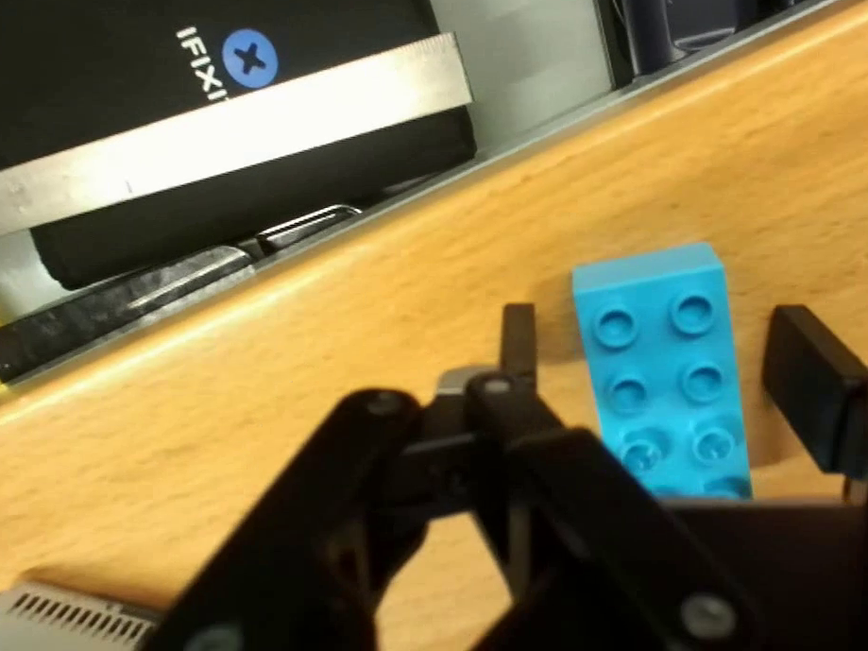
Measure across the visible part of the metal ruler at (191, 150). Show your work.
True size ≈ 2.7 cm
Endpoints: (180, 114), (200, 180)
Apparent size = sqrt((200 - 180)^2 + (180 - 114)^2) = 69 px
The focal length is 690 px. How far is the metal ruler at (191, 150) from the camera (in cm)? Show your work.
Distance = focal length * true size / apparent size = 690 * 2.7 / 69 = 27.0 cm
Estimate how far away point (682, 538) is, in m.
0.077
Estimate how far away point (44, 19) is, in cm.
27.1
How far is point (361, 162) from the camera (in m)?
0.292
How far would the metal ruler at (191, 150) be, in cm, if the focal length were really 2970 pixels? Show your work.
Distance = focal length * true size / apparent size = 2970 * 2.7 / 69 = 116.2 cm
